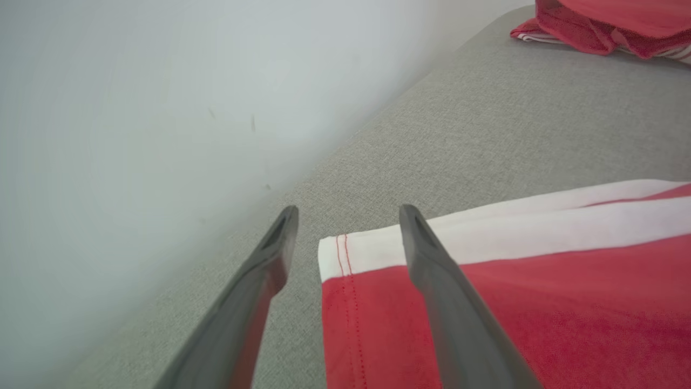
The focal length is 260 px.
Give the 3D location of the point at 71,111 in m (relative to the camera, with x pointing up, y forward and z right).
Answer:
(0.085, 0.224, -0.248)

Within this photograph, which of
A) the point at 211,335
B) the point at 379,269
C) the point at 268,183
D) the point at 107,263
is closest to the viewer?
the point at 211,335

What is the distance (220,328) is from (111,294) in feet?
1.246

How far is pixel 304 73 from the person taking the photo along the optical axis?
0.367m

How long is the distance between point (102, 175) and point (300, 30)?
28.3 cm

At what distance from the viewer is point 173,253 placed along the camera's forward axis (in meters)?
0.354

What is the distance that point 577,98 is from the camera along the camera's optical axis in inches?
9.35

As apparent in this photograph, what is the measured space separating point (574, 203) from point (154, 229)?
41.9cm

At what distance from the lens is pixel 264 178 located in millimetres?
402

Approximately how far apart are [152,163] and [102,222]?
8.5 cm

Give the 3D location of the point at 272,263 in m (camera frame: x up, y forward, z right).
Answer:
(-0.019, 0.085, -0.024)

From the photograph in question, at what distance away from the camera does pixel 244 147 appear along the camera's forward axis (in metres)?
0.358

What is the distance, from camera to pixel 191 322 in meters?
0.169

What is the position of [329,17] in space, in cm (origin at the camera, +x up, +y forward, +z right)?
(25.6, 35.3, -2.3)

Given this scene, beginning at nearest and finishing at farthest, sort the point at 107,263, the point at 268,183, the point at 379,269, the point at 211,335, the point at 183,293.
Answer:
the point at 211,335
the point at 379,269
the point at 183,293
the point at 107,263
the point at 268,183

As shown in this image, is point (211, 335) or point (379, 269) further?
point (379, 269)

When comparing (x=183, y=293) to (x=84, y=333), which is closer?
(x=183, y=293)

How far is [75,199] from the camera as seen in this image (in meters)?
0.254

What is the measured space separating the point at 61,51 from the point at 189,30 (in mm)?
108

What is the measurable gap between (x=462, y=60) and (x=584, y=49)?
124 mm

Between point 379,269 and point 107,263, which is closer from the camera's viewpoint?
point 379,269

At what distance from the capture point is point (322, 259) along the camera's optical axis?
174mm

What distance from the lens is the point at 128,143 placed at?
266mm
